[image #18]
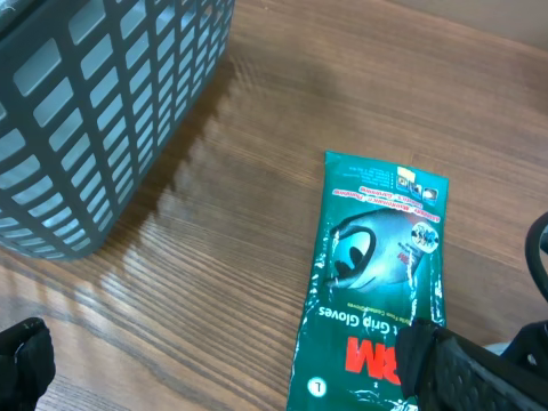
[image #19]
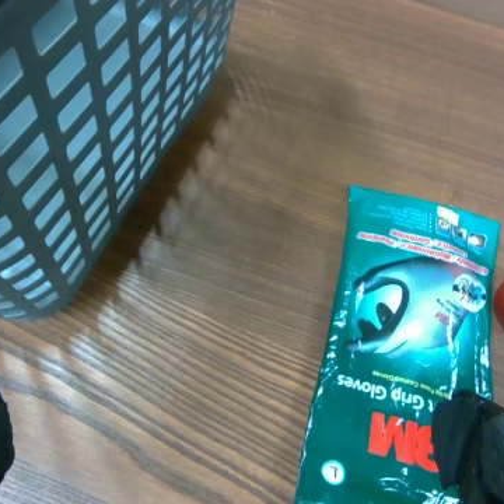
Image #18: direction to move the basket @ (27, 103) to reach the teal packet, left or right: right
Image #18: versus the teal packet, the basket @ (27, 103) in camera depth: closer
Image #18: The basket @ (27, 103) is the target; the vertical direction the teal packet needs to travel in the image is up.
